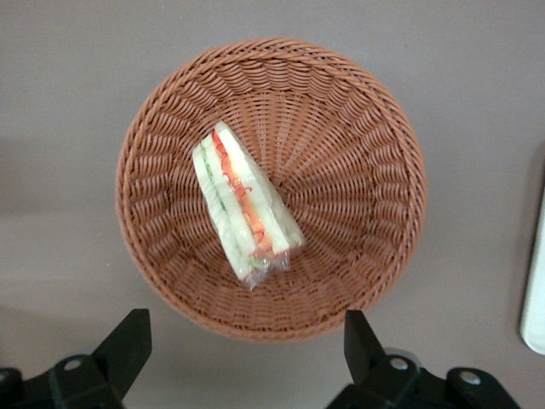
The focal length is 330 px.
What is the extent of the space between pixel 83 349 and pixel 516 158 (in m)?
0.557

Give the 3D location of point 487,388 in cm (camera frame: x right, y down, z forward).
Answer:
(5.9, 5.0, 9.1)

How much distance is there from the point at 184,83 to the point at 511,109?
32.9 centimetres

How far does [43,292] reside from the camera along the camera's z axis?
39.7cm

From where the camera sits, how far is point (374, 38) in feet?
1.073

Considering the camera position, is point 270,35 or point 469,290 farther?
point 469,290

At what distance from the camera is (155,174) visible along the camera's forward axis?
1.094 ft

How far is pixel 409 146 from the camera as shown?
29.3cm

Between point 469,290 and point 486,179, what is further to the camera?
point 469,290

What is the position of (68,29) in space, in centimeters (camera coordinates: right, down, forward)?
(-20.6, -17.9, 32.8)

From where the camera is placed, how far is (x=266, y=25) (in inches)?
12.82

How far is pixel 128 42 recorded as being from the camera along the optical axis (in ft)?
1.085

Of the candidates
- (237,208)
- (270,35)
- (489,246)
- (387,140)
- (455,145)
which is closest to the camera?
(237,208)

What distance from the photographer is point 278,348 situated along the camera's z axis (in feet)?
1.348

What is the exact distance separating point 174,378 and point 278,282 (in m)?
0.196

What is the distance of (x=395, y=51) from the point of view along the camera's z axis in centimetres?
32.9

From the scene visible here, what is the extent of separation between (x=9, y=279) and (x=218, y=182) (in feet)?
1.012
